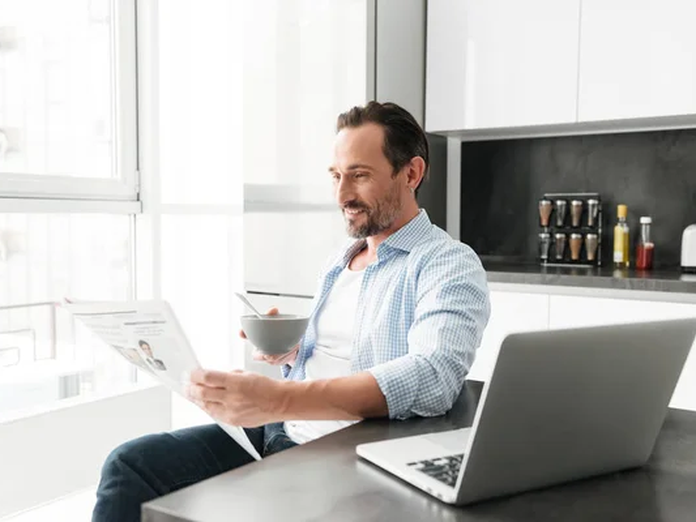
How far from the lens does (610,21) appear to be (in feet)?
9.24

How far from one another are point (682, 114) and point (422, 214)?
4.98ft

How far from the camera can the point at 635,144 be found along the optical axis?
3148 millimetres

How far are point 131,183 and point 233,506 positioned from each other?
2.82 metres

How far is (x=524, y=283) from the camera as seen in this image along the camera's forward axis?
2772 millimetres

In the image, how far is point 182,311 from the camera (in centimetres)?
354

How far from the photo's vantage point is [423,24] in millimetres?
3279

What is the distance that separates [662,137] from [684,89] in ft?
1.34

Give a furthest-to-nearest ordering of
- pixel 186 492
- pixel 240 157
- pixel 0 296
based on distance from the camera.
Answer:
1. pixel 240 157
2. pixel 0 296
3. pixel 186 492

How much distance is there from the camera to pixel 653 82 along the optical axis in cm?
276

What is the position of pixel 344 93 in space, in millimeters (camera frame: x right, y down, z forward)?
(-15, -653, 3033)

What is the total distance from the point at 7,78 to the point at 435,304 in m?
2.26

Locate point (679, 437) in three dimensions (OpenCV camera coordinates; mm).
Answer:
(472, 252, 1105)

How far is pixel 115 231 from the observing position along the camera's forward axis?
11.3 feet

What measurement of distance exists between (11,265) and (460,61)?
193 centimetres

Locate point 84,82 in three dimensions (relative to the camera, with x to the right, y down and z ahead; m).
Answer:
(-1.10, -0.75, 3.26)

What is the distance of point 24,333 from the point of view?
3003mm

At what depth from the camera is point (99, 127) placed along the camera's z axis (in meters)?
3.36

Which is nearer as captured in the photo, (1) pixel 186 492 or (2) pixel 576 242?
(1) pixel 186 492

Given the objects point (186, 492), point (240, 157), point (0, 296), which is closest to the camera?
point (186, 492)

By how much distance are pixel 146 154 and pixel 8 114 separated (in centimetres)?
65

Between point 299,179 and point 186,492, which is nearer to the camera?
point 186,492
